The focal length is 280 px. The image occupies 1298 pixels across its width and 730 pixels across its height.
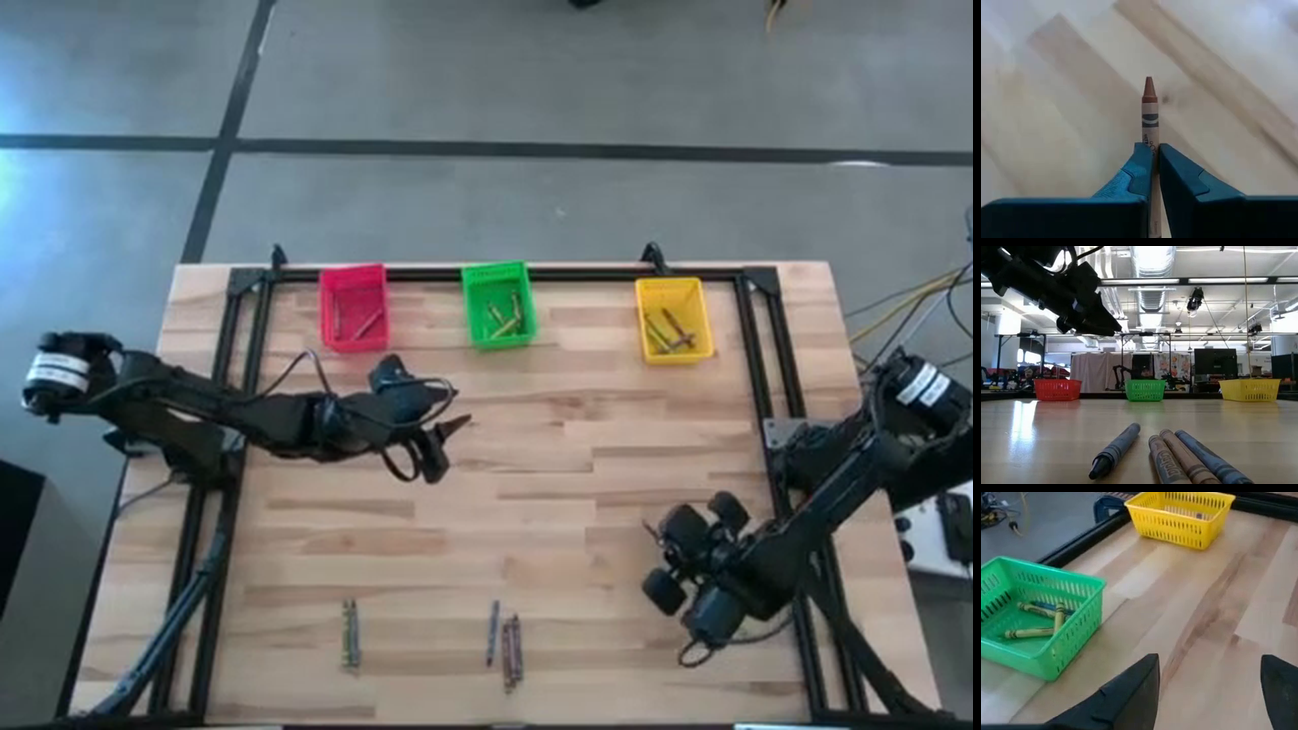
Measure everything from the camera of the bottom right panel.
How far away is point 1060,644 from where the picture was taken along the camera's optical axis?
10.76 inches

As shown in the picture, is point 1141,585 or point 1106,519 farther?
point 1106,519

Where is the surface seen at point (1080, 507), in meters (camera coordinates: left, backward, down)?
(0.531, -2.717, -0.948)

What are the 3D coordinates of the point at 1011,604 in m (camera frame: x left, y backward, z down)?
(0.155, -0.376, -0.008)

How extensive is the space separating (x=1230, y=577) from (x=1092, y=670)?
0.223 m

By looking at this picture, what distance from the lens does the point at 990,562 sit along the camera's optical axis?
354 millimetres

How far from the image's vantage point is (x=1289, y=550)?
0.419 meters

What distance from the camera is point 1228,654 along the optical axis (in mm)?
287

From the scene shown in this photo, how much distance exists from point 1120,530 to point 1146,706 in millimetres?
462

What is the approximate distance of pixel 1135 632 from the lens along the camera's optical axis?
0.328 meters

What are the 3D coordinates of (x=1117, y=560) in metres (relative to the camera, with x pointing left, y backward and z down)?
(0.032, -0.443, -0.077)

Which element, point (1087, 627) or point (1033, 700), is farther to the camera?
point (1087, 627)

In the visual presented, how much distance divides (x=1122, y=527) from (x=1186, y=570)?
0.178 metres

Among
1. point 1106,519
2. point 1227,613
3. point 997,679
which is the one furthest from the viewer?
point 1106,519

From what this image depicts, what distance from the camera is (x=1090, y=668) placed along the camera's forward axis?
29.7cm

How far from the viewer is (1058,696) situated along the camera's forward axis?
0.911 ft

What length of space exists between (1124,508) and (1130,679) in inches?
19.54

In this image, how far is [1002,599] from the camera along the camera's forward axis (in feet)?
1.216

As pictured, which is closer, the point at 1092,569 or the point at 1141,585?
the point at 1141,585

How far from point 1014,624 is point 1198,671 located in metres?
0.223

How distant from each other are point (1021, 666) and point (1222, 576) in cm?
26.9

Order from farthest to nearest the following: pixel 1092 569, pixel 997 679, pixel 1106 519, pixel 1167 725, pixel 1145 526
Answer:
pixel 1106 519
pixel 1145 526
pixel 1092 569
pixel 997 679
pixel 1167 725

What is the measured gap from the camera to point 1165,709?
9.92 inches
